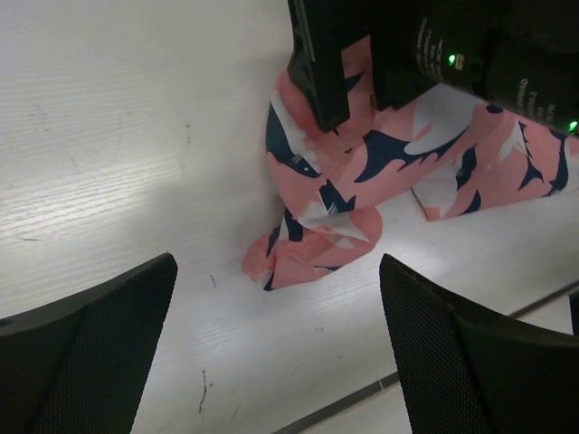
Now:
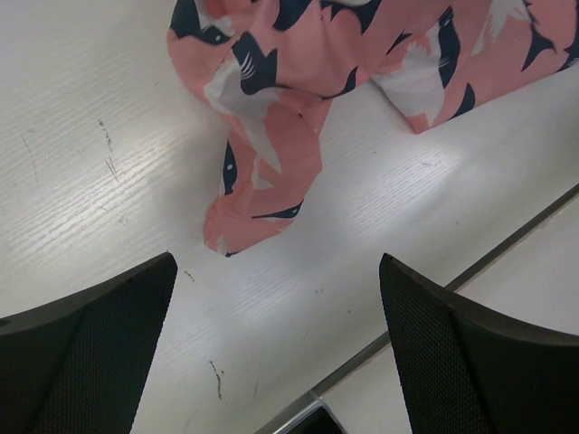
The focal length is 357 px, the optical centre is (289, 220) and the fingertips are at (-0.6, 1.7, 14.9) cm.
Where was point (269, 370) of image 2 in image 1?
[252, 396]
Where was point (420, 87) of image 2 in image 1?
[439, 186]
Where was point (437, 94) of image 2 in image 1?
[451, 194]
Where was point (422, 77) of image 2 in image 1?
[442, 178]
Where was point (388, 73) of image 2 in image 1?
[422, 178]
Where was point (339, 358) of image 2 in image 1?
[318, 402]
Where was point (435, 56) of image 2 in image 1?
[457, 167]
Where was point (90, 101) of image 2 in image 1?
[185, 106]
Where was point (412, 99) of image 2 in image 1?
[431, 194]
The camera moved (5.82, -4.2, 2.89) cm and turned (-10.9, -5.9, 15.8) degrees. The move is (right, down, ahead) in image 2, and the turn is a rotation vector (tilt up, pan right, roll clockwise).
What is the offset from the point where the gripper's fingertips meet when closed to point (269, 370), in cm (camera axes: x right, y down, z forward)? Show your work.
Same point in image 1: (252, 396)
Lens distortion: small
With the camera's turn undone = (252, 396) rotated by (10.9, 5.9, -15.8) degrees = (327, 317)
Parallax in x = 327 − 269 = 58 px
Pixels from centre = 327 − 289 = 38 px
Depth = (focal length × move right − pixels from centre × move ahead) ÷ parallax = (357 × 5.82 − 38 × 2.89) ÷ 58 = (2077.74 − 109.82) ÷ 58 = 1967.92 ÷ 58 = 33.9 cm
Right of the camera = (x − centre x) × depth ÷ focal length = (269 − 289) × 33.9 ÷ 357 = -1.9 cm
Down from the camera = (y − centre y) × depth ÷ focal length = (370 − 220) × 33.9 ÷ 357 = 14.2 cm
Offset = (right, down, depth) − fingertips = (-1.9, 14.2, 33.9) − (-0.6, 1.7, 14.9) = (-1.3, 12.5, 19.0) cm
Between the fingers? no
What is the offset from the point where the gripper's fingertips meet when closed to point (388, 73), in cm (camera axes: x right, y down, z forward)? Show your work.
Same point in image 1: (422, 178)
Lens distortion: small
With the camera's turn undone = (422, 178) rotated by (10.9, 5.9, -15.8) degrees = (445, 60)
Parallax in x = 445 − 388 = 57 px
Pixels from centre = 445 − 289 = 156 px
Depth = (focal length × move right − pixels from centre × move ahead) ÷ parallax = (357 × 5.82 − 156 × 2.89) ÷ 57 = (2077.74 − 450.84) ÷ 57 = 1626.9 ÷ 57 = 28.5 cm
Right of the camera = (x − centre x) × depth ÷ focal length = (388 − 289) × 28.5 ÷ 357 = 7.9 cm
Down from the camera = (y − centre y) × depth ÷ focal length = (73 − 220) × 28.5 ÷ 357 = -11.7 cm
Offset = (right, down, depth) − fingertips = (7.9, -11.7, 28.5) − (-0.6, 1.7, 14.9) = (8.5, -13.4, 13.6) cm
Between the fingers? no
